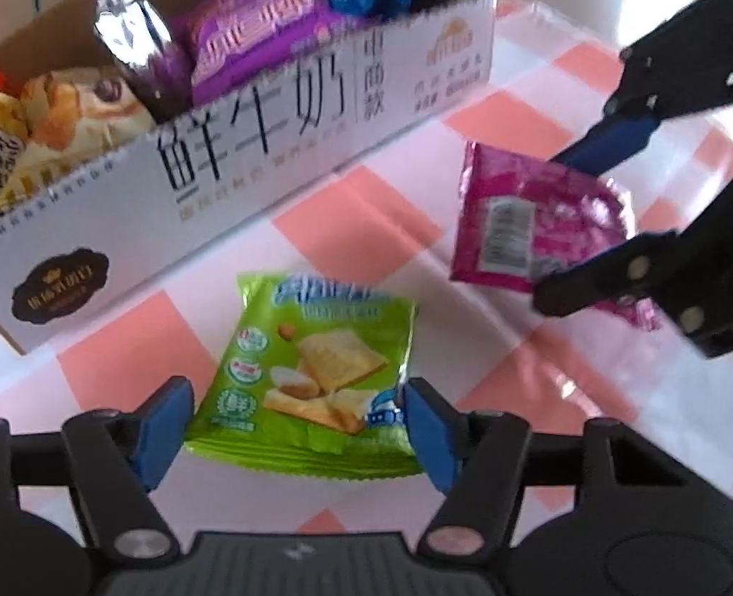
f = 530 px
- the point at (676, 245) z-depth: 130 millimeters
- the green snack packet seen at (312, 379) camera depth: 154 millimeters
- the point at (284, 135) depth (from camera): 202 millimeters
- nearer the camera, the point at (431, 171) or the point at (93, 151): the point at (93, 151)
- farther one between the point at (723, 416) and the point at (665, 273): the point at (723, 416)
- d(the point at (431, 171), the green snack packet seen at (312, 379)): 134 millimeters
